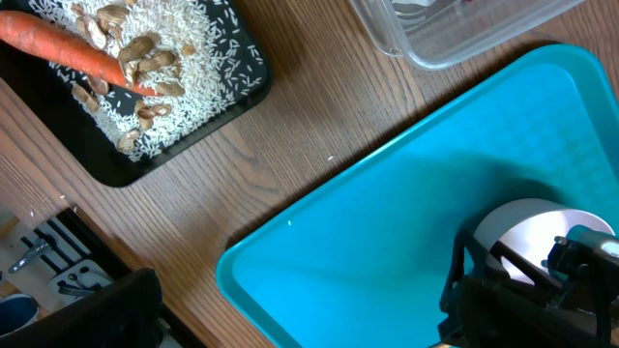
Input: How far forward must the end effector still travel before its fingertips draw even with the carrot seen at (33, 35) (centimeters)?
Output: 19.7 cm
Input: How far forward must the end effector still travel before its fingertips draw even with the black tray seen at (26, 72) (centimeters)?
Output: 21.3 cm
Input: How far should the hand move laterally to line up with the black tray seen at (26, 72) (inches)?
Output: Left 9.8 in
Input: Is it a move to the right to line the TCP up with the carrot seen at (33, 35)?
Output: No
